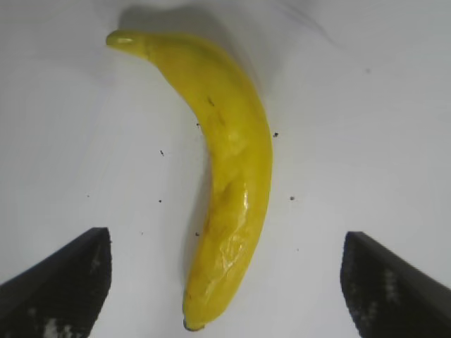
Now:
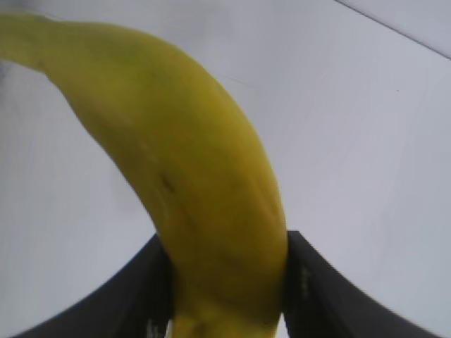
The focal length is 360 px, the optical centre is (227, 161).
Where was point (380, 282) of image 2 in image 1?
out of view
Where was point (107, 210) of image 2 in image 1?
[113, 76]
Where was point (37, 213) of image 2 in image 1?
[15, 76]
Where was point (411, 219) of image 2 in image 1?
out of view
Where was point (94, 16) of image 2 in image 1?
out of view
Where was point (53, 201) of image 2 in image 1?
[35, 58]
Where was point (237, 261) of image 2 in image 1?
moved
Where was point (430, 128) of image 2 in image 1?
out of view
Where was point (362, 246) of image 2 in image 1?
out of view
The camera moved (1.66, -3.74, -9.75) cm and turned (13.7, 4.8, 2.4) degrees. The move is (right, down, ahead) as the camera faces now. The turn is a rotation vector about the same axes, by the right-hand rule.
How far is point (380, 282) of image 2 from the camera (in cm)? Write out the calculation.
Match in image 1: out of view, so can't triangulate
Estimated depth ~ 33.4 cm
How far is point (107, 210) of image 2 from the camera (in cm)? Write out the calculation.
Match in image 1: (113, 76)
Lens distortion: small
Without the rotation = (113, 76) rotated by (-13.7, -4.8, -2.4) degrees = (80, 168)
Shift in y = 168 - 210 = -42 px
Pixels from centre = 168 - 161 = 7 px
Depth = (focal length * move down - pixels from centre * move ahead) / shift = (360 * (-3.74) - 7 * (-9.75)) / (-42) = (-1346.4 - (-68.25)) / (-42) = -1278.15 / (-42) = 30.4 cm
